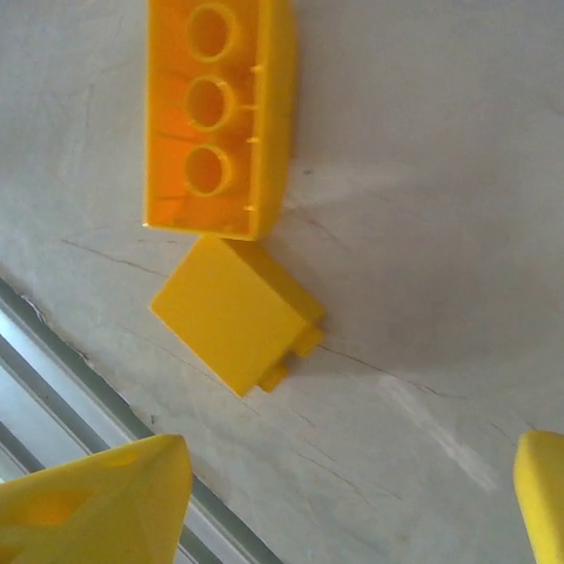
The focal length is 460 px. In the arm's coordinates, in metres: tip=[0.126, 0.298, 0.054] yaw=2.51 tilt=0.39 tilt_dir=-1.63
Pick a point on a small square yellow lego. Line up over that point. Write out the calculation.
Small square yellow lego: pixel (235, 310)
Where the gripper would land: (382, 384)
Gap right in the picture ~ -0.037 m
Gap up in the picture ~ 0.024 m
Picture right, in the arm's axes = (cos(yaw), sin(yaw)) = (cos(2.51), sin(2.51)) = (-0.807, 0.590)
Picture up, in the arm's axes = (-sin(yaw), cos(yaw)) = (-0.590, -0.807)
Move = gap right * picture right + gap up * picture up = -0.037 * (-0.807, 0.590) + 0.024 * (-0.590, -0.807) = (0.016, -0.041) m
Goal = tip + move = (0.126, 0.298) + (0.016, -0.041) = (0.142, 0.257) m
Length of the move = sqrt(0.016**2 + (-0.041)**2) = 0.044 m
Lined up to begin with (within 0.02 m)? 0.044 >= 0.02, so no
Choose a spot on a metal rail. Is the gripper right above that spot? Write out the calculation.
Metal rail: pixel (44, 376)
Where the gripper would land: (382, 384)
Gap right in the picture ~ -0.122 m
Gap up in the picture ~ -0.006 m
Picture right, in the arm's axes = (cos(yaw), sin(yaw)) = (cos(2.51), sin(2.51)) = (-0.807, 0.590)
Picture up, in the arm's axes = (-sin(yaw), cos(yaw)) = (-0.590, -0.807)
Move = gap right * picture right + gap up * picture up = -0.122 * (-0.807, 0.590) + (-0.006) * (-0.590, -0.807) = (0.102, -0.067) m
Goal = tip + move = (0.126, 0.298) + (0.102, -0.067) = (0.228, 0.231) m
Length of the move = sqrt(0.102**2 + (-0.067)**2) = 0.122 m
Lined up (within 0.02 m)? 0.122 >= 0.02, so no
